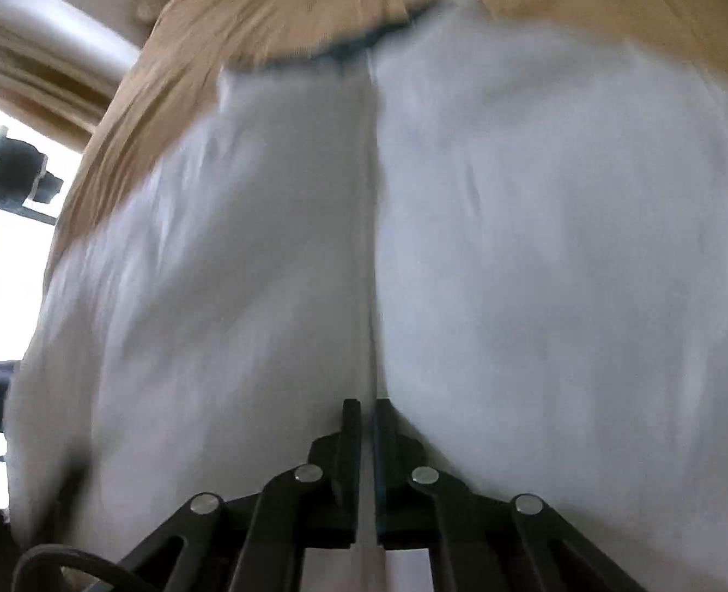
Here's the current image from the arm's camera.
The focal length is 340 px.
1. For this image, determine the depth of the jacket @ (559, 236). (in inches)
The depth is 4 in.
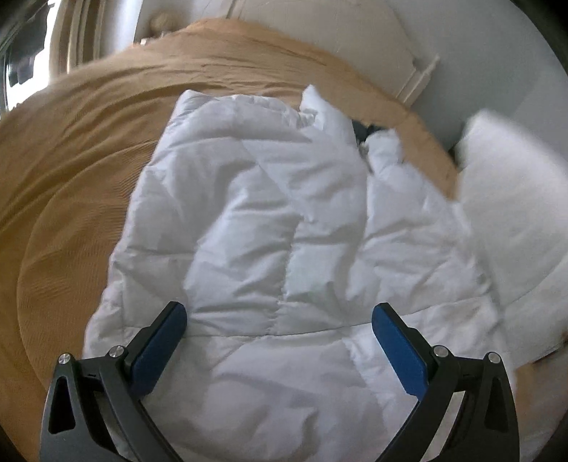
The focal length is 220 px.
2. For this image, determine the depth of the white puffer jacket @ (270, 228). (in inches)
The depth is 6 in.
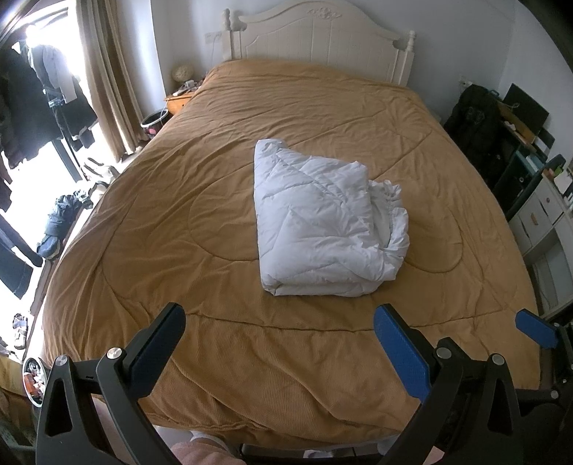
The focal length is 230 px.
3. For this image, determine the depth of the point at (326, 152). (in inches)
The depth is 28 in.
